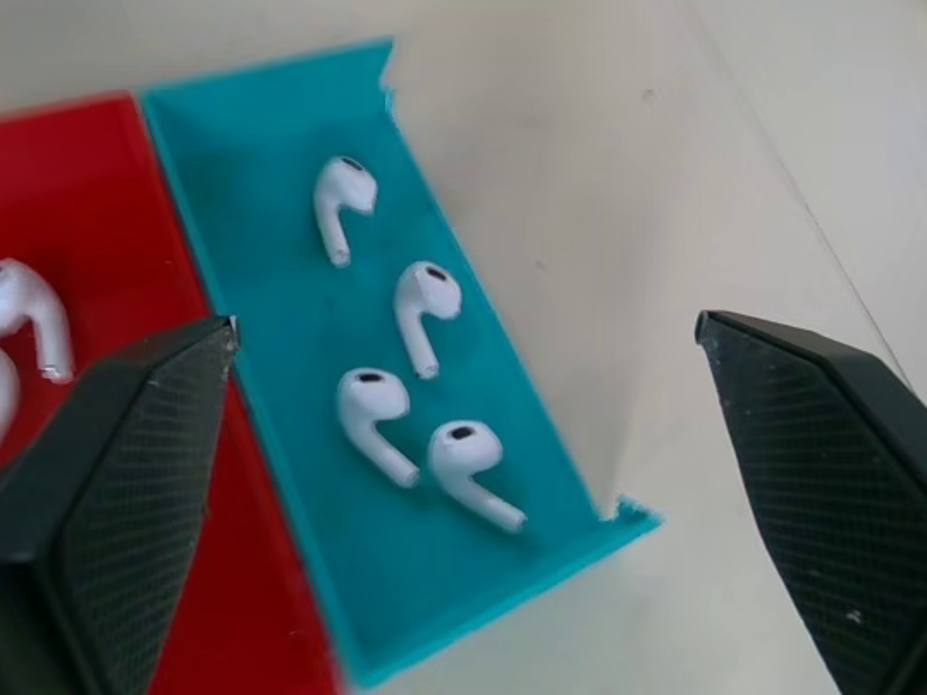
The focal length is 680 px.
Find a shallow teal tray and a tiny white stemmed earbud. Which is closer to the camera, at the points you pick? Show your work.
Shallow teal tray: at (312, 315), depth ≈ 21.5 cm
Tiny white stemmed earbud: at (465, 449), depth ≈ 19.0 cm
Comparison: 19.0 < 21.5
Closer to the camera: tiny white stemmed earbud
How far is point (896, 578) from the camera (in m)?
0.06
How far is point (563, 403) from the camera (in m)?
0.22
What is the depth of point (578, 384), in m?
0.22
